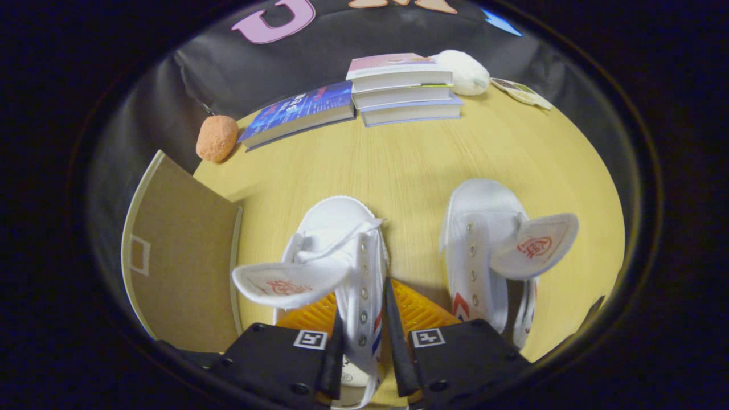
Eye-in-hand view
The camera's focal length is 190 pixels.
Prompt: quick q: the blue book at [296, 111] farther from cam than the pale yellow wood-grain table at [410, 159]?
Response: Yep.

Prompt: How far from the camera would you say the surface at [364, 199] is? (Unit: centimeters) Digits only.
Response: 21.6

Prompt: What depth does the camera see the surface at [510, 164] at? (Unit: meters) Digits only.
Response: 0.199

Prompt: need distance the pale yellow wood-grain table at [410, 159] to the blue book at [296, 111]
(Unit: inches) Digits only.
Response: 10.4

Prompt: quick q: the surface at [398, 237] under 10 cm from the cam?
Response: Nope.

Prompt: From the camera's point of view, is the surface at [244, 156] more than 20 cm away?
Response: Yep.

